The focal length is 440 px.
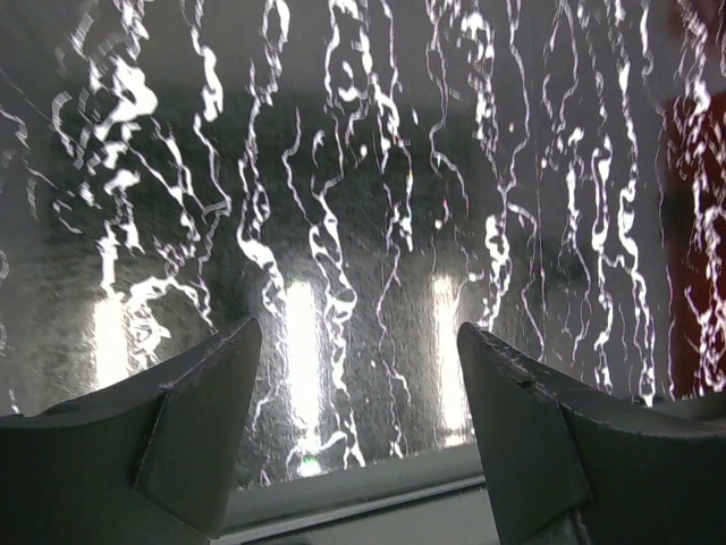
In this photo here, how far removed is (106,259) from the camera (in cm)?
29.8

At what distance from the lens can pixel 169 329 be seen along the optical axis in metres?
0.31

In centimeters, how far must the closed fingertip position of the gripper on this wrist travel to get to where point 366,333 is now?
21.5

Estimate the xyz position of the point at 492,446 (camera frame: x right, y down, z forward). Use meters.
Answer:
(0.034, 0.045, 0.116)

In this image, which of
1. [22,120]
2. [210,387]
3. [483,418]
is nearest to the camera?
[210,387]

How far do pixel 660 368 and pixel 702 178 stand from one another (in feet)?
0.75

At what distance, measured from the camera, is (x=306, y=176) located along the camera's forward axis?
349mm

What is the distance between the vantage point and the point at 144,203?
1.009ft

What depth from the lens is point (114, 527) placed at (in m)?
0.07

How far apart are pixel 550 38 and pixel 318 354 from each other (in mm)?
387

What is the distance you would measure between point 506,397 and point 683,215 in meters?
0.53

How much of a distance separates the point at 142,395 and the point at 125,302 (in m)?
0.25

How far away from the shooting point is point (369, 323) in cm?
36.3

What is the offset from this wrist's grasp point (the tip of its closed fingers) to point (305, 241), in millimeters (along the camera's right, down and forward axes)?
(-44, -47, 198)

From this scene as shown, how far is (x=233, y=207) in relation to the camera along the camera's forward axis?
328 mm

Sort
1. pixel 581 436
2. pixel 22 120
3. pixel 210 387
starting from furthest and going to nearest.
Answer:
pixel 22 120 > pixel 210 387 > pixel 581 436

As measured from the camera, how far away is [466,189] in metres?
0.40

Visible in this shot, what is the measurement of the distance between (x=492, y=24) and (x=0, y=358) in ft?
1.57

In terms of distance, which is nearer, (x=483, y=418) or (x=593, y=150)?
(x=483, y=418)

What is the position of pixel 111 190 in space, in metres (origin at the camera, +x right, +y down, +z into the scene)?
(-0.173, -0.059, 0.301)

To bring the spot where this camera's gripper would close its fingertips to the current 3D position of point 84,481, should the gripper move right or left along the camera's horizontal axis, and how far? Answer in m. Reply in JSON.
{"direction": "left", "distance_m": 0.034}

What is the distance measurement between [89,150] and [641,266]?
1.717 ft

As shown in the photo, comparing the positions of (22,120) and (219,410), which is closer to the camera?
(219,410)

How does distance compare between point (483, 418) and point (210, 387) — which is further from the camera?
point (483, 418)

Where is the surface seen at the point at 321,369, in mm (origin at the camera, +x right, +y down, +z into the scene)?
(-34, 73, 348)

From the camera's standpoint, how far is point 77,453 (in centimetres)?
5.4

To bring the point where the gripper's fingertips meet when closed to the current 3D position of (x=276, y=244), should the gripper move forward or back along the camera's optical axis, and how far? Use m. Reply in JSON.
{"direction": "forward", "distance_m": 0.190}
